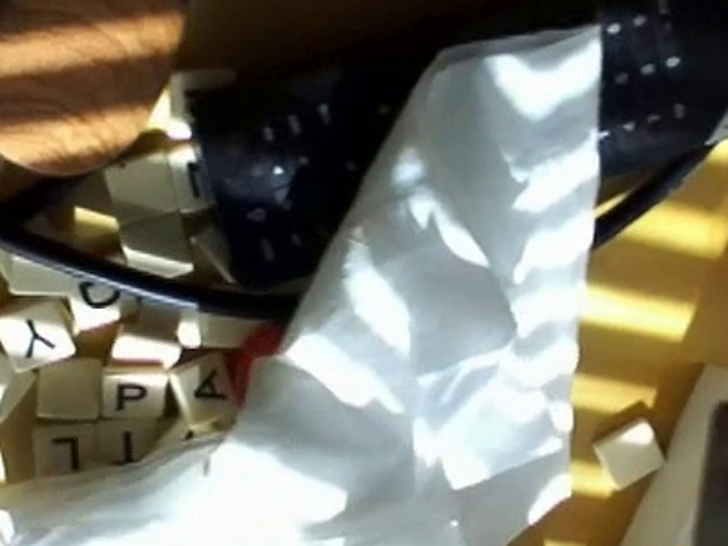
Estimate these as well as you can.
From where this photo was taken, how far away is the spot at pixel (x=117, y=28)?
The camera is 33.1 cm from the spot at pixel (x=117, y=28).
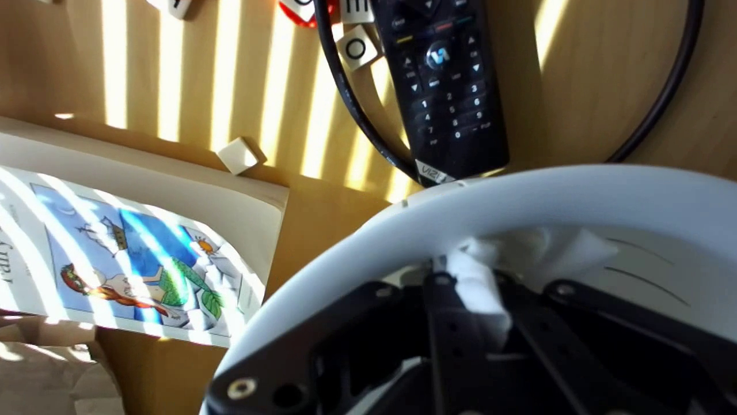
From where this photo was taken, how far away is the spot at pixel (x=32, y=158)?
The camera is 24.0 cm from the spot at pixel (x=32, y=158).
